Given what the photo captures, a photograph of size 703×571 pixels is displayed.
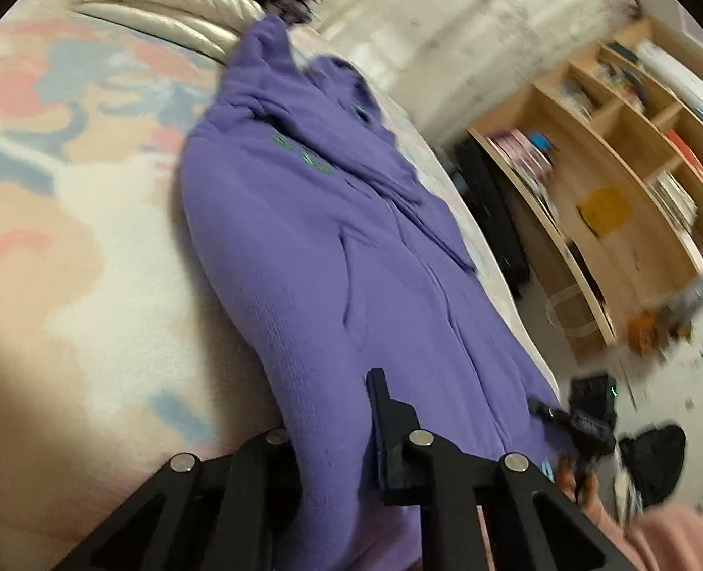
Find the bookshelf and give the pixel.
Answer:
[612,169]

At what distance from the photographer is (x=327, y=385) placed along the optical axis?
87 mm

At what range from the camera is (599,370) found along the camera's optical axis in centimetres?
92.9

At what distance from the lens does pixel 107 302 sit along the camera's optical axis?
0.283 ft

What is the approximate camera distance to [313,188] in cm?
24.3

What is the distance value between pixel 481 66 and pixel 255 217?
157.8 centimetres

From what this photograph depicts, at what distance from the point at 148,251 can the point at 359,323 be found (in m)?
0.112

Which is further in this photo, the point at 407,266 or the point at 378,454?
the point at 407,266

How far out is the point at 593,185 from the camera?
1.115 meters

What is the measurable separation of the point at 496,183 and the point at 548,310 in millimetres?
631

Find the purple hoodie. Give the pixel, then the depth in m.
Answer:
[345, 280], 0.186 m

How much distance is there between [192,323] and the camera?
0.365 ft

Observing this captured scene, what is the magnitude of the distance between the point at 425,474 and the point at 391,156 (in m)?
0.477

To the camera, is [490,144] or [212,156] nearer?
[212,156]

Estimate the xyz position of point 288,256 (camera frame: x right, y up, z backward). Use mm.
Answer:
(-26, 12, -125)

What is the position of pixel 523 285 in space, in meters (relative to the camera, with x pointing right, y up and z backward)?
(0.810, 0.007, -1.305)

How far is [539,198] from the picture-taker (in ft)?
3.638

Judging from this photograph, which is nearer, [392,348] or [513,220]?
[392,348]

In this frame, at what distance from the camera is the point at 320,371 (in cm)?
9.0
